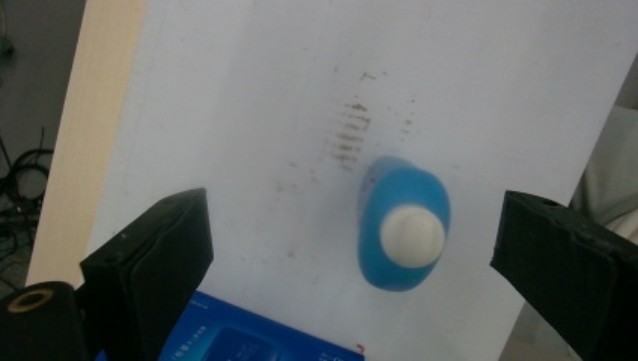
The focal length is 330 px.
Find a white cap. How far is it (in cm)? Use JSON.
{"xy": [410, 235], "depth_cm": 16.6}
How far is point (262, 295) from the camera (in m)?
0.381
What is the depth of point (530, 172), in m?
0.334
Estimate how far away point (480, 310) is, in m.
0.354
